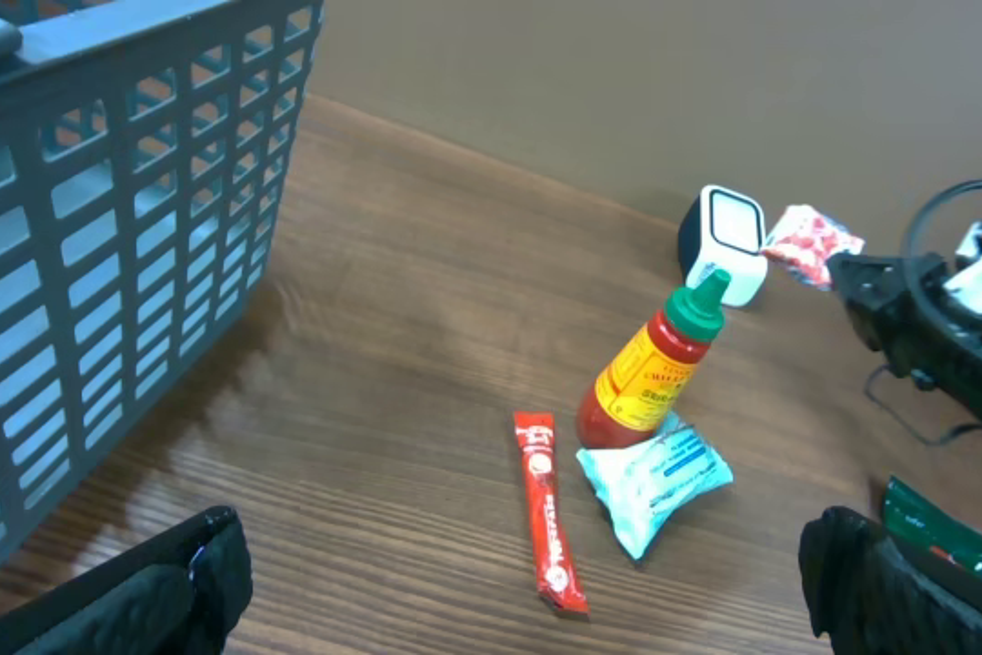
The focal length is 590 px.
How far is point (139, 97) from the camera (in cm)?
20.7
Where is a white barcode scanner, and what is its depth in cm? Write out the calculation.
Pixel: (721, 233)
Edge pixels: (683, 225), (767, 265)
Size in the image = √((767 - 683)² + (265 - 225)²) = 93 px
Real size ≈ 11.0 cm
Distance from the camera = focal length · real size / size in the image = 590 · 11.0 / 93 = 69.8 cm
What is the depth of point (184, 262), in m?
0.30
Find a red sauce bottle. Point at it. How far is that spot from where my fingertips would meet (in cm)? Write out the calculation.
Where the fingertips would meet: pixel (527, 538), depth ≈ 9.5 cm
Red sauce bottle: pixel (635, 390), depth ≈ 43.4 cm
Ahead = object depth - fingertip depth = 43.4 - 9.5 = 33.9 cm
Right of the fingertips ≈ 7.6 cm
Down from the fingertips ≈ 1.1 cm
Straight-line distance = √(ahead² + right² + down²) = √(33.9² + 7.6² + 1.1²) = 34.8 cm
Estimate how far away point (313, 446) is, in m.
0.40
